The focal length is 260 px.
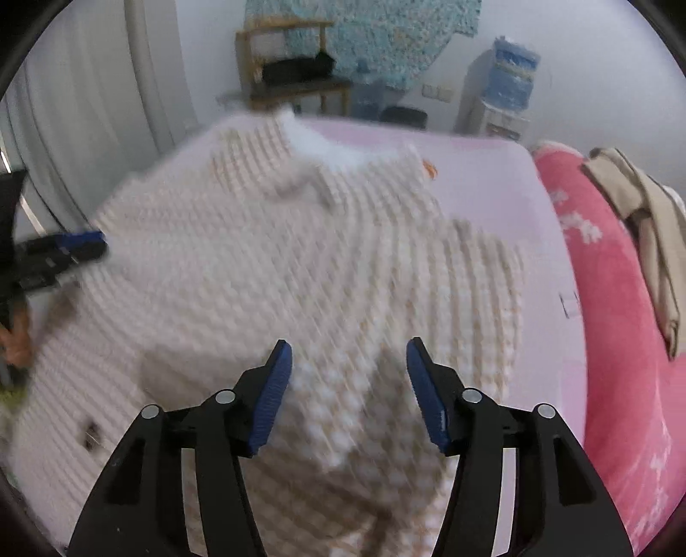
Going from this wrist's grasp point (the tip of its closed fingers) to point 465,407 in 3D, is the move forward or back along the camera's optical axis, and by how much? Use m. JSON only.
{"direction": "back", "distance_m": 0.060}

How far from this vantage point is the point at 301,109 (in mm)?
1329

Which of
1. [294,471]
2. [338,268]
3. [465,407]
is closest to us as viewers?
[465,407]

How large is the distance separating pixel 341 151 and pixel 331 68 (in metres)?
0.94

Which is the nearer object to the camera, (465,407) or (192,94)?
(465,407)

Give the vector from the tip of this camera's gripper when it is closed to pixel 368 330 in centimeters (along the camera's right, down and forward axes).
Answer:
(0.9, -1.1, 1.4)

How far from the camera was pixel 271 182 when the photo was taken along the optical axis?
0.24 meters

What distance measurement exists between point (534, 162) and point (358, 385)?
1.377ft

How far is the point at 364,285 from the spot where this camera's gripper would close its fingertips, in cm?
4.9

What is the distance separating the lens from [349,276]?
167 mm

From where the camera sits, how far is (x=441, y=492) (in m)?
0.09

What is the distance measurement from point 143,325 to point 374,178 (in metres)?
0.23

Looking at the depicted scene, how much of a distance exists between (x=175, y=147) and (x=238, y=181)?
4.807ft

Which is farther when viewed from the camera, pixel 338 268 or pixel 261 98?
pixel 261 98

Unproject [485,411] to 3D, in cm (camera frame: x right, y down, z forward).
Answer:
(4.1, 3.9, 6.5)

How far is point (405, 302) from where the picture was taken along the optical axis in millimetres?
156

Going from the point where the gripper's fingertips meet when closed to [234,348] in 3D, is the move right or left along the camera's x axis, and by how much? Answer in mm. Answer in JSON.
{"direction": "left", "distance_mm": 64}

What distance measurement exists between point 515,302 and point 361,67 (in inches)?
59.72

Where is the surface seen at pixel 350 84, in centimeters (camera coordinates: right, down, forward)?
(0.2, -75.5, 79.2)

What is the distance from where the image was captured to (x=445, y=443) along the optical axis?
6.2 centimetres

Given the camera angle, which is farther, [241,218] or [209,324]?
[241,218]

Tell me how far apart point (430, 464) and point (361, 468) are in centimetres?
3.4

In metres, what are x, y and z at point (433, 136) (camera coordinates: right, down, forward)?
(0.127, -0.224, 0.344)

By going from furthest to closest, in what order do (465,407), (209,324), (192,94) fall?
(192,94), (209,324), (465,407)

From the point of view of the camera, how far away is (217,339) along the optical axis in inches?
5.21

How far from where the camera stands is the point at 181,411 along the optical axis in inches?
2.62

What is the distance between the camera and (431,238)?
191mm
